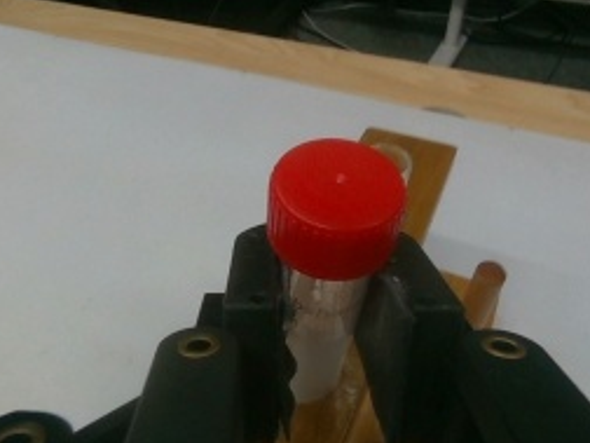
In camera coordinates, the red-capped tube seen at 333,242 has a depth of 7.7cm.
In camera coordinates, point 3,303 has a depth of 25.0cm.
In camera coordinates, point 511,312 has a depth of 23.9cm.
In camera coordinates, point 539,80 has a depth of 154.9cm.
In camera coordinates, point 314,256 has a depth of 8.0cm.
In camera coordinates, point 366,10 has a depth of 191.6cm.
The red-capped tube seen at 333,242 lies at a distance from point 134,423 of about 3.8cm.
